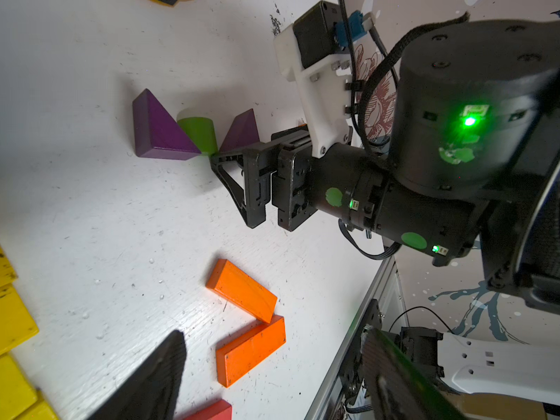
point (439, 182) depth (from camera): 12.0 centimetres
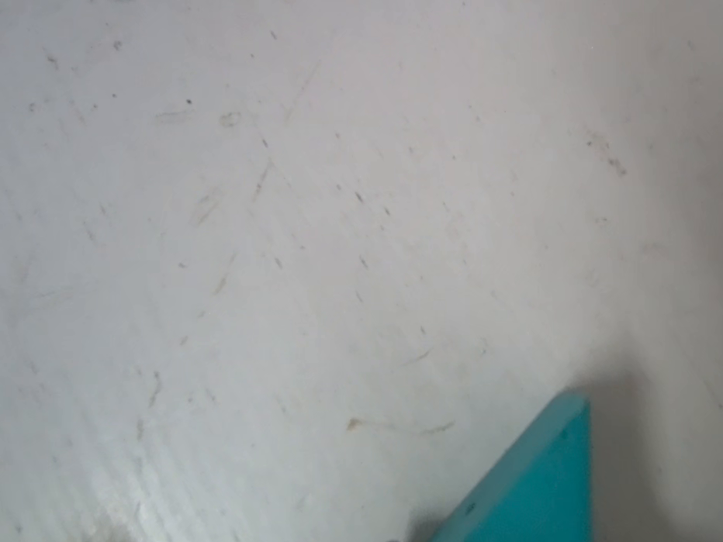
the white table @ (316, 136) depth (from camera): 11.7 centimetres
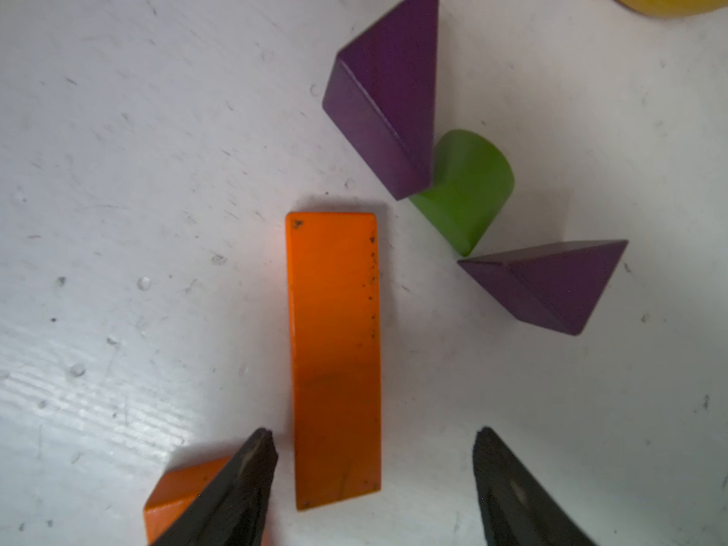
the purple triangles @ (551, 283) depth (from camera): 10.3 centimetres
